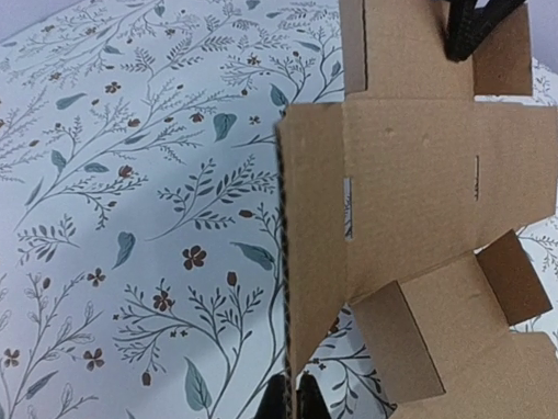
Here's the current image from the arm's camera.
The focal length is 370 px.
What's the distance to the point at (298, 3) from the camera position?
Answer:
About 43.5 centimetres from the camera.
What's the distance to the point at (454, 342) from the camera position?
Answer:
About 19.3 centimetres from the camera.
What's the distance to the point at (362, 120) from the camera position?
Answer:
About 16.3 centimetres from the camera.
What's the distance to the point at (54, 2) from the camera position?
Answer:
About 39.8 centimetres from the camera.
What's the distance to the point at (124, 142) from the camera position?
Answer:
About 29.0 centimetres from the camera.
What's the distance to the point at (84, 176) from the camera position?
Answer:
About 26.8 centimetres from the camera.
